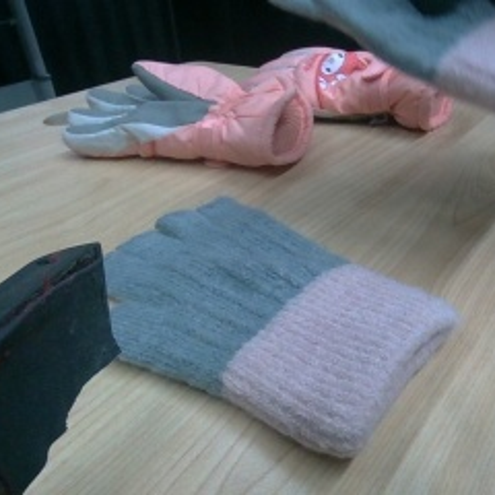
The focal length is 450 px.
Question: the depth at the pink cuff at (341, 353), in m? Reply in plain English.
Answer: The pink cuff at (341, 353) sits 0.151 m from the camera.

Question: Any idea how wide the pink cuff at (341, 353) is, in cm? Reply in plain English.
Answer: The breadth of the pink cuff at (341, 353) is about 5.2 cm.

